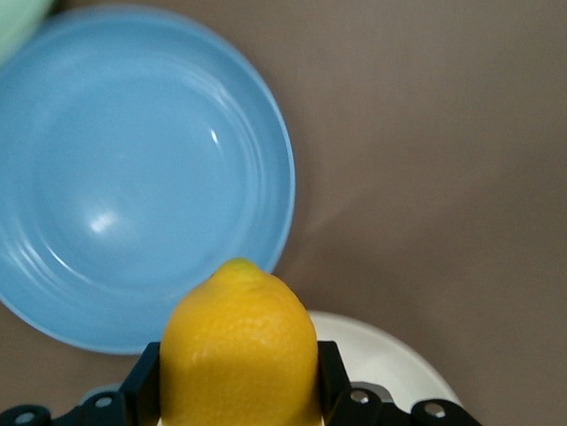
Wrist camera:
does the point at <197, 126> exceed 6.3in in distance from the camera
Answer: Yes
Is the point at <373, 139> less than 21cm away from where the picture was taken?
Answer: No
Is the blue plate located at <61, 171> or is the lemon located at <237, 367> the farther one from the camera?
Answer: The blue plate
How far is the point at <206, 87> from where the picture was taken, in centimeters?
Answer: 24.0cm
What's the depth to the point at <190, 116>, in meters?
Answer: 0.241m
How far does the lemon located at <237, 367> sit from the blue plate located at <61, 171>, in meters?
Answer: 0.183m
